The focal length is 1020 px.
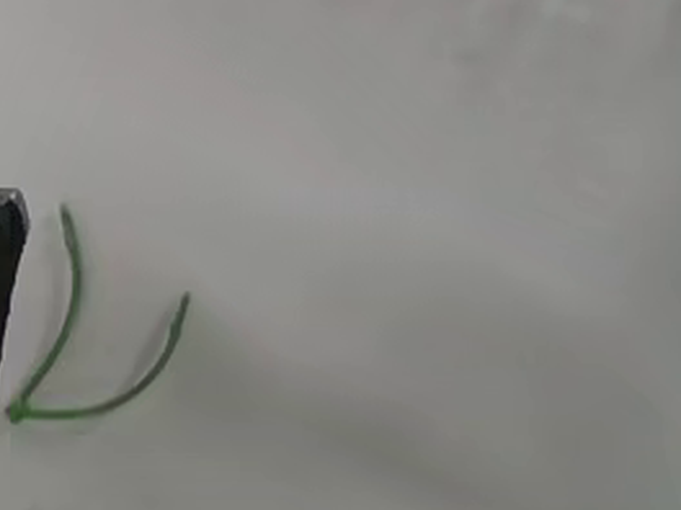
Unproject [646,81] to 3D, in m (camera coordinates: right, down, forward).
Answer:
(0.078, -0.045, 0.260)

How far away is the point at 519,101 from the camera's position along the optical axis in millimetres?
251

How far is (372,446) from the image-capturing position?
19.8cm

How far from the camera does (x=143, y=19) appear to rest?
9.93 inches

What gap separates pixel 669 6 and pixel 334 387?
149 mm

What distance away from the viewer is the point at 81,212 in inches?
8.62

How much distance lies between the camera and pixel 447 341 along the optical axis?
0.212m

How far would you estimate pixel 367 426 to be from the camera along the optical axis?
201 mm

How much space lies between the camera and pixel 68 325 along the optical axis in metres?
0.205

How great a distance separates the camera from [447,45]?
25.9cm

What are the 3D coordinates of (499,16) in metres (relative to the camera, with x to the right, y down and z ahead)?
(0.042, -0.063, 0.267)

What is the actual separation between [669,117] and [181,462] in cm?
14.7

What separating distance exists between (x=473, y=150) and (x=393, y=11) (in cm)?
4.8

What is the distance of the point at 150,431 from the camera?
19.5 cm

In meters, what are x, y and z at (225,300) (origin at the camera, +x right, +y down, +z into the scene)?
(-0.024, 0.009, 0.212)
